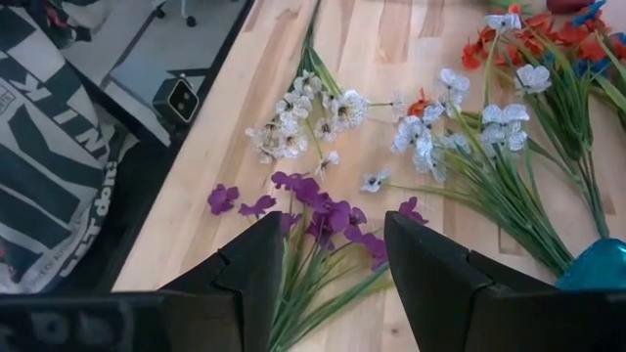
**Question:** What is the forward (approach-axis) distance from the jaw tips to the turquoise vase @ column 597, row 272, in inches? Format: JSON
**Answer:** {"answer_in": 1.3}

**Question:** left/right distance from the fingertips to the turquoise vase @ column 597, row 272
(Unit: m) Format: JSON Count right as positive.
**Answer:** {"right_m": 0.131}

